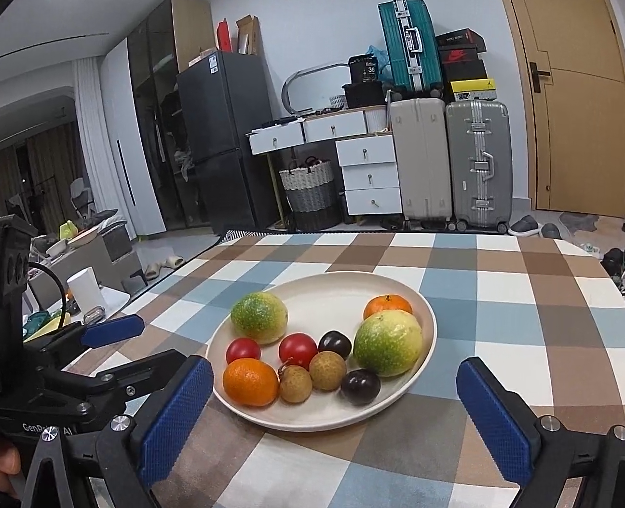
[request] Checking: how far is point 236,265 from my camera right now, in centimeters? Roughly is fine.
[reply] 50 cm
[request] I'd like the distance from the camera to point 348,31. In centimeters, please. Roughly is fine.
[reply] 175 cm
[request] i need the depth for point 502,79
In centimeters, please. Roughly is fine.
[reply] 143 cm
